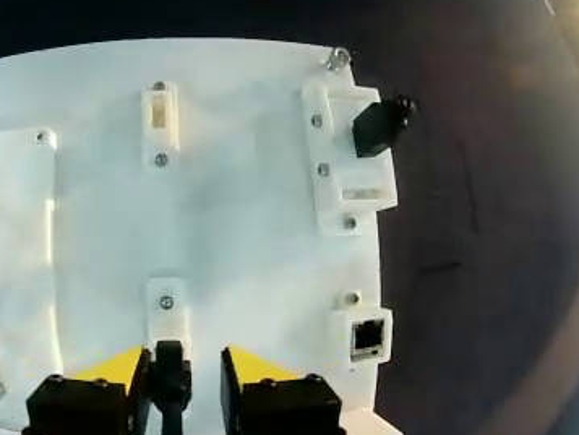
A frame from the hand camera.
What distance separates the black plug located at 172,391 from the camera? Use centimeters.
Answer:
It's 8.9 centimeters away.
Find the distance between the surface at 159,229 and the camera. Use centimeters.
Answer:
12.4 centimeters or so.
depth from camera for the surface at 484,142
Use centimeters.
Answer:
Roughly 19.5 centimeters from the viewpoint.
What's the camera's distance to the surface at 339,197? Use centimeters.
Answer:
13.0 centimeters or so.
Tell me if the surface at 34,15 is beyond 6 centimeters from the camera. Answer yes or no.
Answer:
Yes
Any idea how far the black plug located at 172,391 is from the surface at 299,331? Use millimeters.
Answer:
Approximately 61 millimeters.
